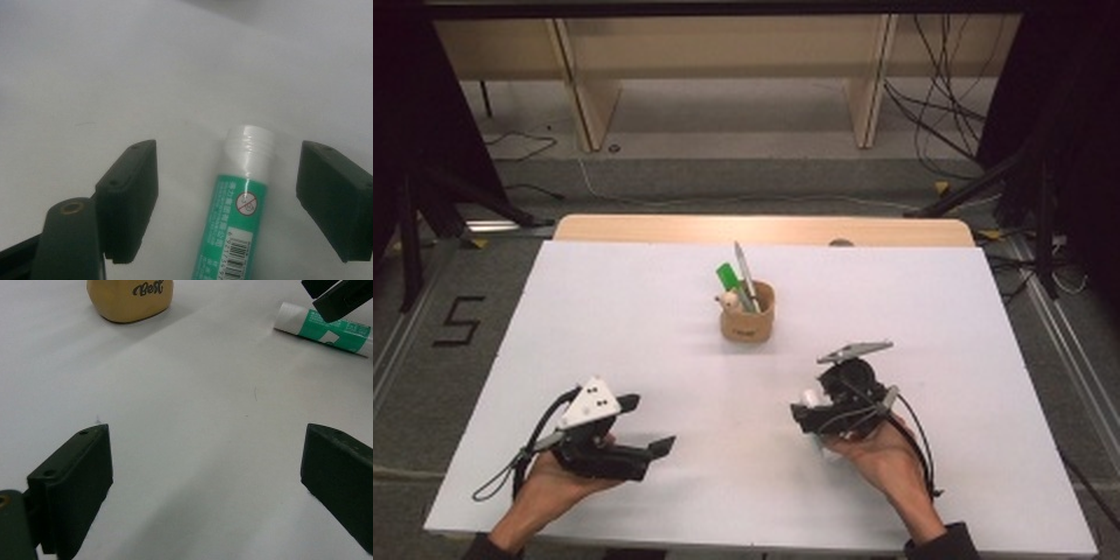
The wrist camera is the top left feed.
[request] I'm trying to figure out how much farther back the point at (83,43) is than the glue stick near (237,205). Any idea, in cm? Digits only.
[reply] 9
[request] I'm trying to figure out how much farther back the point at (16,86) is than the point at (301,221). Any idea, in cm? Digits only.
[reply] 7
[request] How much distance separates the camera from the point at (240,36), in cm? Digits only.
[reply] 17
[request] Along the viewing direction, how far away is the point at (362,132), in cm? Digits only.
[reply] 13
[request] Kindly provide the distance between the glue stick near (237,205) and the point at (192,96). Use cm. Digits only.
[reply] 8
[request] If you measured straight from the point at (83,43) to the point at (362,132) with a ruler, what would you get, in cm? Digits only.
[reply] 20
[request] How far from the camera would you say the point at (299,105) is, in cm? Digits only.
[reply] 15
